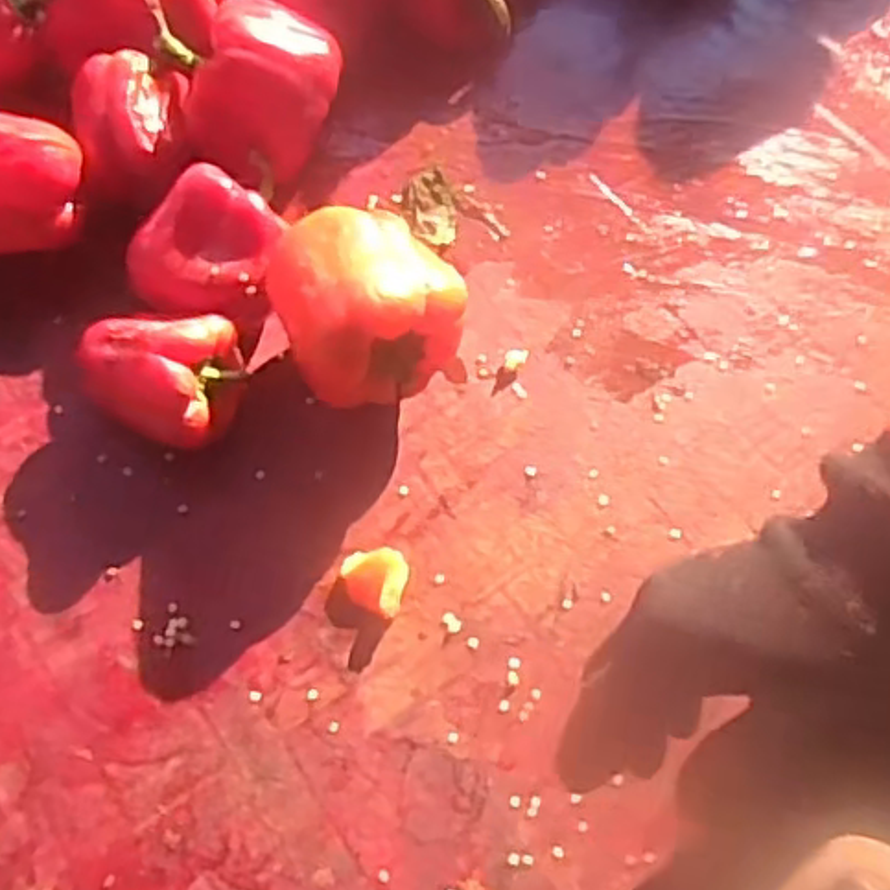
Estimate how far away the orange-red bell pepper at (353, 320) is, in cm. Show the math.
Opposite edges: (265, 293), (468, 293)
Real size ≈ 9.9 cm
Apparent size = 468 − 265 = 203 px
Focal length ≈ 1030 px
Depth = focal length × real size ÷ apparent size = 1030 × 9.9 ÷ 203 = 50.2 cm
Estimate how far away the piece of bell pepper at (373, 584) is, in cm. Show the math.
Opposite edges: (386, 546), (386, 622)
Real size ≈ 3.5 cm
Apparent size = 622 − 546 = 76 px
Depth = focal length × real size ÷ apparent size = 1030 × 3.5 ÷ 76 = 47.4 cm
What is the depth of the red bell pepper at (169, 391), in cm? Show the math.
Opposite edges: (77, 374), (243, 374)
Real size ≈ 8.1 cm
Apparent size = 243 − 77 = 166 px
Depth = focal length × real size ÷ apparent size = 1030 × 8.1 ÷ 166 = 50.3 cm
